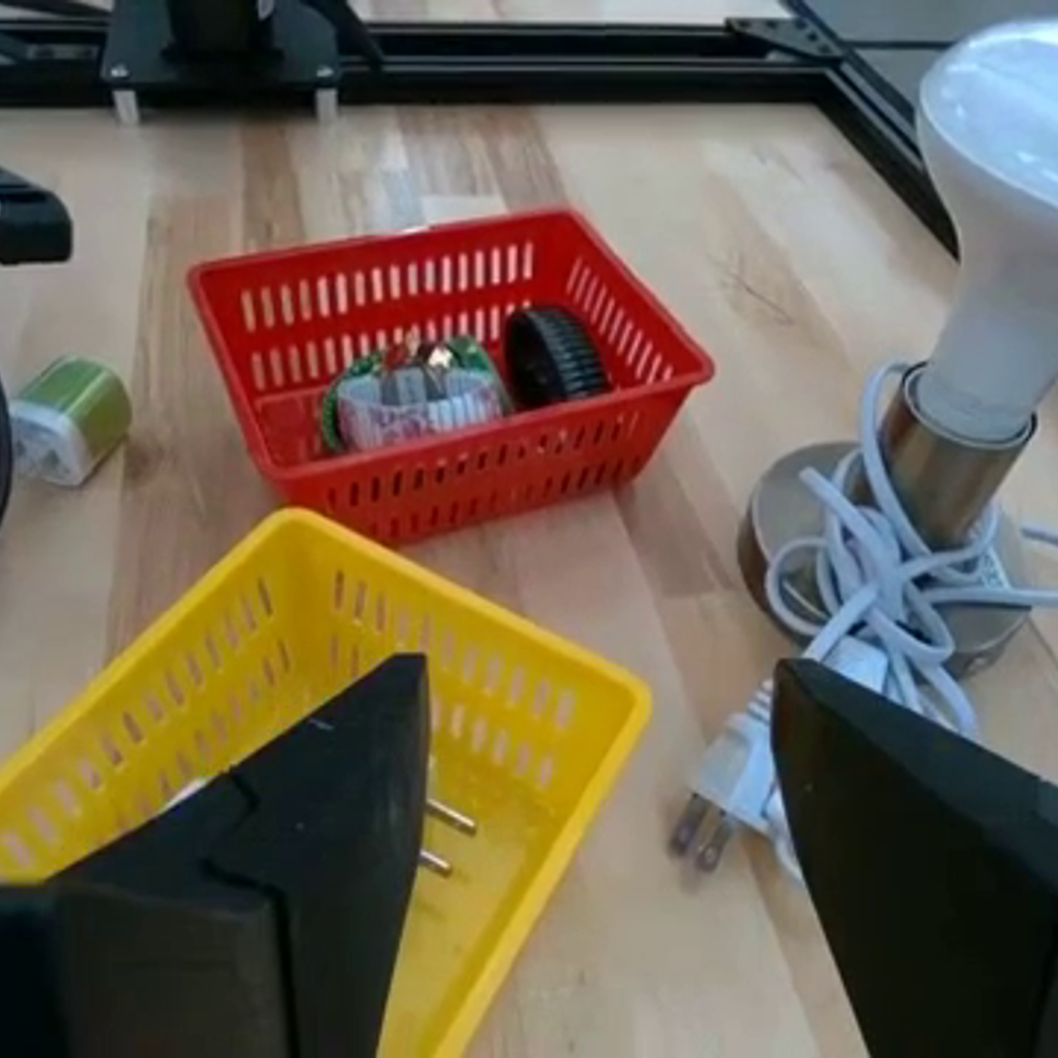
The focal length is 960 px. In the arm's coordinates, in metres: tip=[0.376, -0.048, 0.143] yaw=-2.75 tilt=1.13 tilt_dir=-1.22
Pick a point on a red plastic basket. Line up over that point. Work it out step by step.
Red plastic basket: pixel (501, 465)
Spot straight below the gripper: below the image
Error right in the image ≈ -0.005 m
Error up in the image ≈ 0.171 m
Image right, in the arm's axes = (cos(yaw), sin(yaw)) = (cos(-2.75), sin(-2.75)) = (-0.924, -0.382)
Image up, in the arm's axes = (-sin(yaw), cos(yaw)) = (0.382, -0.924)
Move = error right × image right + error up × image up = -0.005 × (-0.924, -0.382) + 0.171 × (0.382, -0.924) = (0.070, -0.156) m
Target = tip + move = (0.376, -0.048) + (0.070, -0.156) = (0.446, -0.204) m
Length of the move = √(0.070² + (-0.156)²) = 0.171 m
Lined up before moving (within 0.02 m)? 0.171 ≥ 0.02, so no
